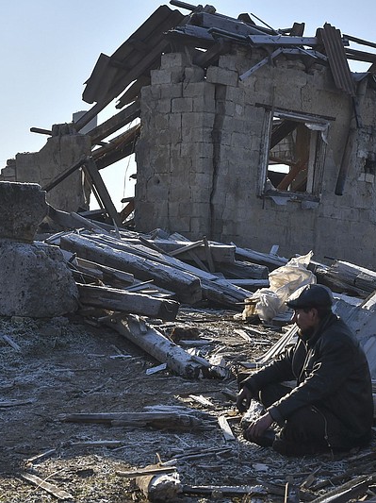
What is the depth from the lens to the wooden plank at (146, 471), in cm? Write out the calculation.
Opposite edges: (116, 474), (176, 467)
Real size across the view: about 34.7 cm
Apparent size = sqrt((176 - 116)^2 + (474 - 467)^2) = 60 px
Focal length: about 850 px
Distance = focal length * real size / apparent size = 850 * 34.7 / 60 = 491.6 cm
